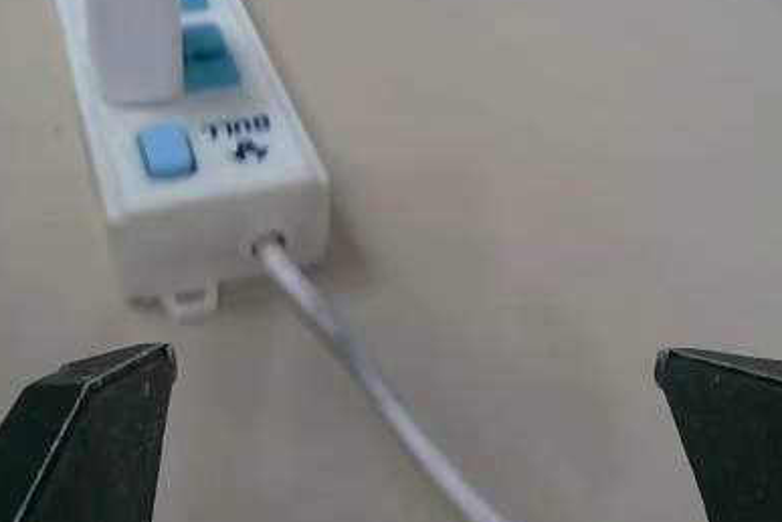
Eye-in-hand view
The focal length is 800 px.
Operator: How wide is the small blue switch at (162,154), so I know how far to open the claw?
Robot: 0.6 inches
